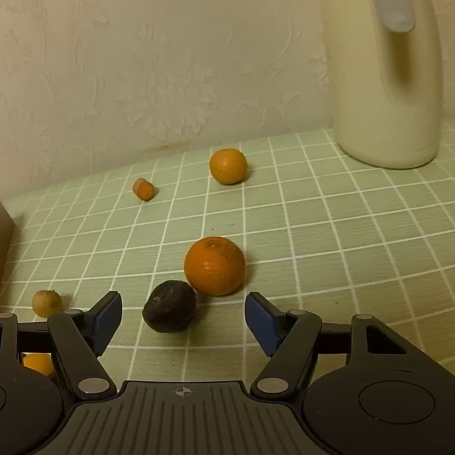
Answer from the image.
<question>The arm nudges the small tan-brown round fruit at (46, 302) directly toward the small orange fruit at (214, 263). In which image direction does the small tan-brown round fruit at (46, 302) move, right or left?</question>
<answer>Right.</answer>
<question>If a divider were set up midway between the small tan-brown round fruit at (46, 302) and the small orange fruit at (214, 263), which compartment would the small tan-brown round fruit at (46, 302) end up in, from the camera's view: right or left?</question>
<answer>Left.</answer>
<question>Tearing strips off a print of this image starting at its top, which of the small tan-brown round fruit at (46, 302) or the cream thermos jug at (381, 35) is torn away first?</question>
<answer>The cream thermos jug.</answer>
